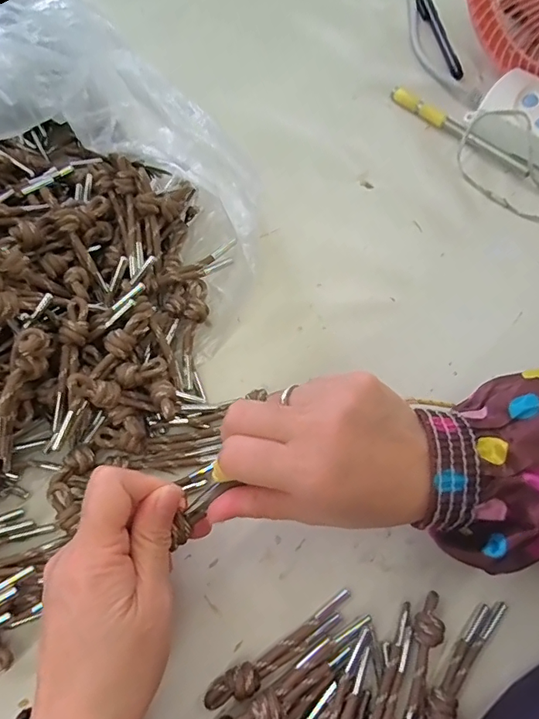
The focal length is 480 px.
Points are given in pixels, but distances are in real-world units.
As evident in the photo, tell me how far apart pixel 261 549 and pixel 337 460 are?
0.111 meters

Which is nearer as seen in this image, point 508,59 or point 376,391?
point 376,391

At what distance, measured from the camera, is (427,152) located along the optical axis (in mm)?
438

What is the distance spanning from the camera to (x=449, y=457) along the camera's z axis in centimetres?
23.0

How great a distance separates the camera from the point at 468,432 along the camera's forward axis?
9.42 inches

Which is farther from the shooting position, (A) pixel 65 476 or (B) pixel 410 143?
(B) pixel 410 143

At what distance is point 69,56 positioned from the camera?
0.297 metres

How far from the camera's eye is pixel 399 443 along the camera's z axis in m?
0.229

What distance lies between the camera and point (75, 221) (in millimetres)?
314

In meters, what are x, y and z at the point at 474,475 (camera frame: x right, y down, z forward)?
(0.100, 0.057, 0.229)

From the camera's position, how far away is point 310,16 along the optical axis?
1.777 ft

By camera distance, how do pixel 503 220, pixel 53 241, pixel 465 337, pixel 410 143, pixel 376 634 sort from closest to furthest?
pixel 376 634 → pixel 53 241 → pixel 465 337 → pixel 503 220 → pixel 410 143

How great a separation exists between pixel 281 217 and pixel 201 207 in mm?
69

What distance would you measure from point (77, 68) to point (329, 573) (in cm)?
34.4

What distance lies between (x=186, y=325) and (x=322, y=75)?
1.092ft

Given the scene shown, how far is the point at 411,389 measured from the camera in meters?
0.339

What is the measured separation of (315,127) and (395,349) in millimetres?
245

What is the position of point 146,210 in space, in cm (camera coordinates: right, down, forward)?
(-8.7, -10.5, 34.2)

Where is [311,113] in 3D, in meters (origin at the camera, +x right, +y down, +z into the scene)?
(0.041, -0.239, 0.469)

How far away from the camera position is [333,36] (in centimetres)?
53.0

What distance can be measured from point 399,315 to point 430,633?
21.1cm

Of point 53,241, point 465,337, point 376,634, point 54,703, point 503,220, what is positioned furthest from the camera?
point 503,220

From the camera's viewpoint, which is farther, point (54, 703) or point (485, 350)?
point (485, 350)
